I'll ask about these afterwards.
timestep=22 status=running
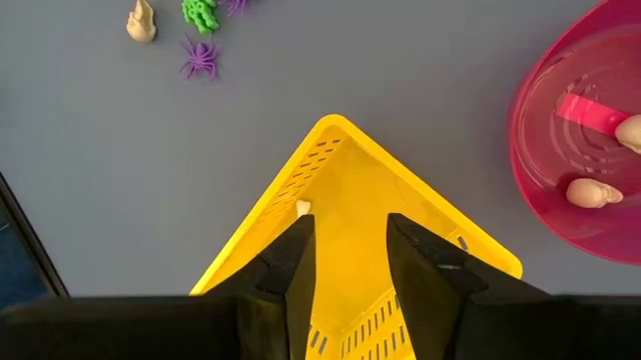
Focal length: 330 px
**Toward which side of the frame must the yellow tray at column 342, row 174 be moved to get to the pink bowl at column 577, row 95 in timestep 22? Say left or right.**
Right

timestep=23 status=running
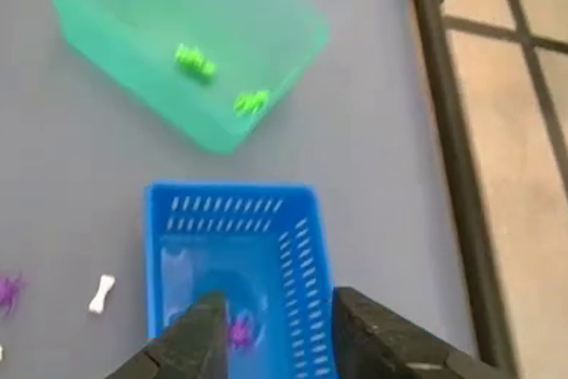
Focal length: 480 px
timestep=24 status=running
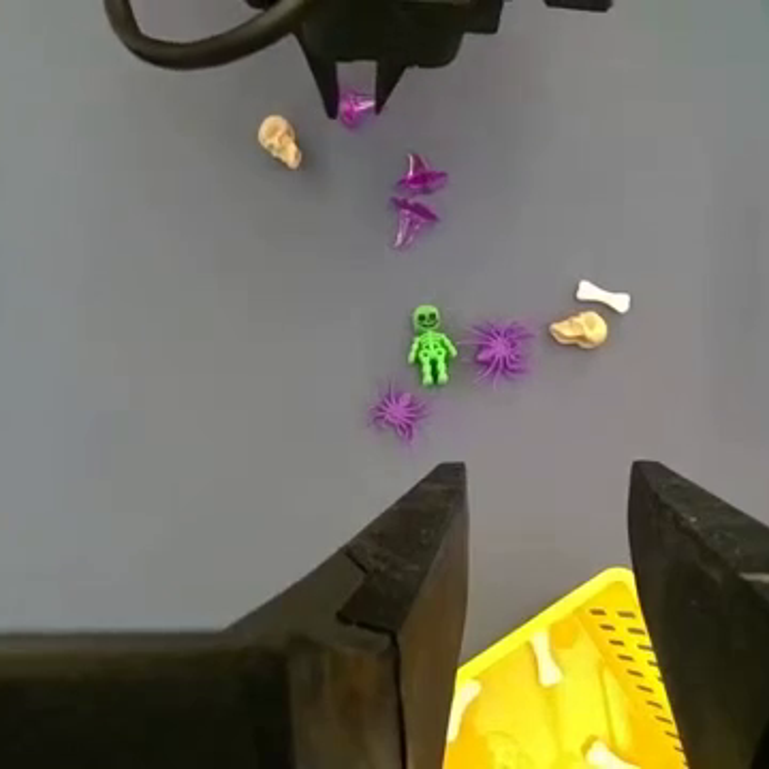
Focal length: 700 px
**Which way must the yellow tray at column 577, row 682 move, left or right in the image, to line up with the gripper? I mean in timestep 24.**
Left

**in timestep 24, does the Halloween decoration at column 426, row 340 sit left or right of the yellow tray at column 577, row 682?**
Left

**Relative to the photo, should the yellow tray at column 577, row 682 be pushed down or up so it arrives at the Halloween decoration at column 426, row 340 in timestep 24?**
Up

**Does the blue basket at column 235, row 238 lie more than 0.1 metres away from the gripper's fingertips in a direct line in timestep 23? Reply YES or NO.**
YES

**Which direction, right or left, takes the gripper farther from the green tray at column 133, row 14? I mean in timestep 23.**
Right

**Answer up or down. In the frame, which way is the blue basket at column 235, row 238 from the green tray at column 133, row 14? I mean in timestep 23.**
Down

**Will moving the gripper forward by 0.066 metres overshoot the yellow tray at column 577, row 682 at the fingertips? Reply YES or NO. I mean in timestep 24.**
NO

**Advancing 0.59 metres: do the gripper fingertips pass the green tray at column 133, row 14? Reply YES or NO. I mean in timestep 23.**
YES

